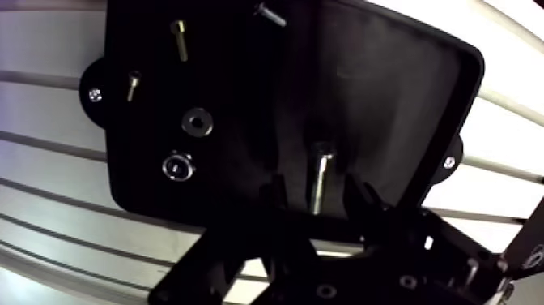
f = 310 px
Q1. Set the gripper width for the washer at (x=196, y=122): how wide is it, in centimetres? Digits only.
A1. 1.8

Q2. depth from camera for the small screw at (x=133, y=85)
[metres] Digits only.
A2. 0.153

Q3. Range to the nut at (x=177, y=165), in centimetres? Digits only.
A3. 17.8

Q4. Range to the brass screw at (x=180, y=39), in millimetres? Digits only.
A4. 141

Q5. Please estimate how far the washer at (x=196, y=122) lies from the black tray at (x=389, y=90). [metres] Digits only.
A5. 0.108

